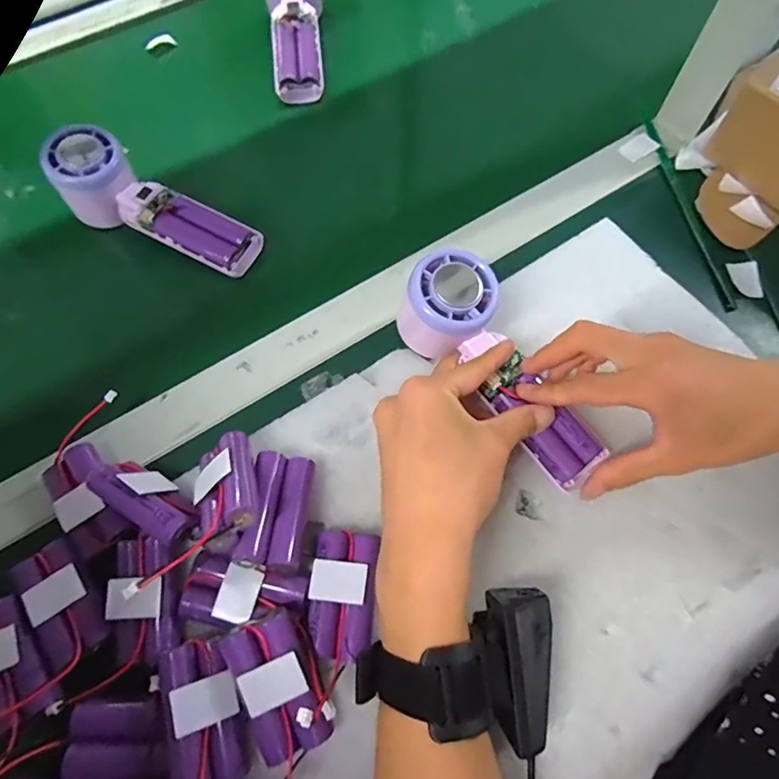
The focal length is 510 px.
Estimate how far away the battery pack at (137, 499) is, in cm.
29.2
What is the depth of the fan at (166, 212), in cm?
40.0
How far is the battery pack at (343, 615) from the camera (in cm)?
28.4
